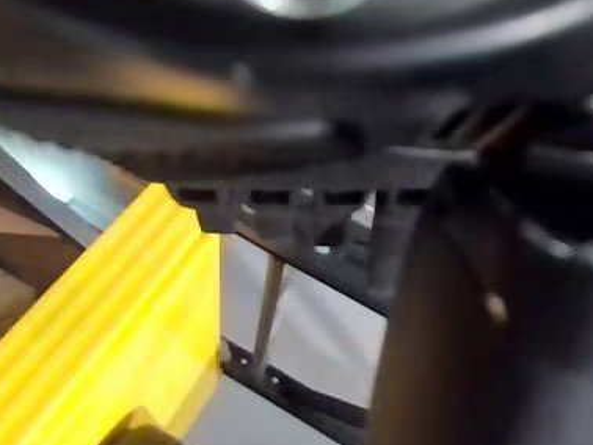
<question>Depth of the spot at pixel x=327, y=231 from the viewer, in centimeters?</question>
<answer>12.2 centimeters</answer>
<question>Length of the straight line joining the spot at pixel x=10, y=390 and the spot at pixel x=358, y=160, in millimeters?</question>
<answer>254 millimeters</answer>
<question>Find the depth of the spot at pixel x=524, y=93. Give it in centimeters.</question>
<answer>5.3 centimeters</answer>
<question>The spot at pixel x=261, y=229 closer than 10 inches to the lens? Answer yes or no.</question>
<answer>yes</answer>
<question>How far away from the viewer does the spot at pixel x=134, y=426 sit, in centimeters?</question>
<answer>35.2 centimeters</answer>
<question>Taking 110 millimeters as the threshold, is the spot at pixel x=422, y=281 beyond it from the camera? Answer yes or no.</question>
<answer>no</answer>
